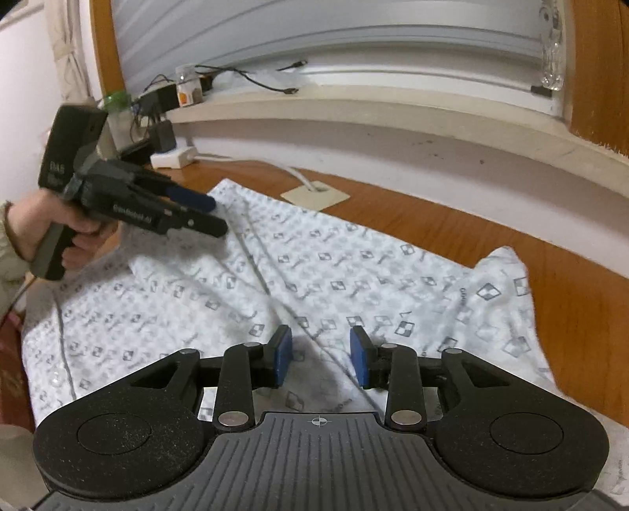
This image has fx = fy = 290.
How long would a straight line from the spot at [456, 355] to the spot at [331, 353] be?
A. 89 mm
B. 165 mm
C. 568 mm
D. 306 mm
A. 89 mm
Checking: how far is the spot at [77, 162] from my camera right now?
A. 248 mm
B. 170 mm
B. 170 mm
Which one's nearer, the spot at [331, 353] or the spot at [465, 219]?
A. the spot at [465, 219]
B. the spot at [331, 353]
B. the spot at [331, 353]
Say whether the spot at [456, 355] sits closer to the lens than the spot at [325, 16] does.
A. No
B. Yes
B. Yes
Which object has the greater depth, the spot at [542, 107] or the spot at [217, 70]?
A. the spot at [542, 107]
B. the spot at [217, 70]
B. the spot at [217, 70]
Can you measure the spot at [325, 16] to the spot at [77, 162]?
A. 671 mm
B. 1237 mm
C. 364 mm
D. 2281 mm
C. 364 mm
